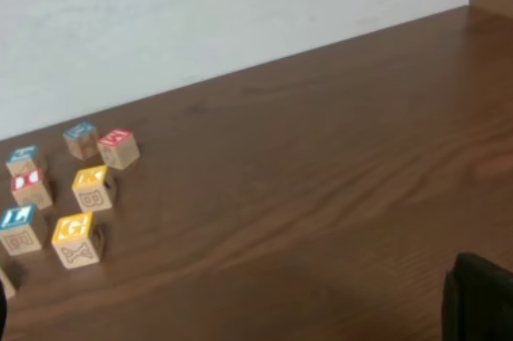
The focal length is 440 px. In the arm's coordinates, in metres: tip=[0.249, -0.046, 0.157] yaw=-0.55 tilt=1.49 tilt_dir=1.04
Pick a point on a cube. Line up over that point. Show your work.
Cube: pixel (92, 183)
Where the gripper would land: below the picture
Gap right in the picture ≈ -0.146 m
Gap up in the picture ≈ 0.265 m
Picture right, in the arm's axes = (cos(yaw), sin(yaw)) = (cos(-0.55), sin(-0.55)) = (0.853, -0.523)
Picture up, in the arm's axes = (-sin(yaw), cos(yaw)) = (0.523, 0.853)
Move = gap right × picture right + gap up × picture up = -0.146 × (0.853, -0.523) + 0.265 × (0.523, 0.853) = (0.014, 0.302) m
Target = tip + move = (0.249, -0.046) + (0.014, 0.302) = (0.263, 0.256) m
Distance to move = √(0.014² + 0.302²) = 0.302 m
Already lined up (within 0.02 m)? 0.302 ≥ 0.02, so no
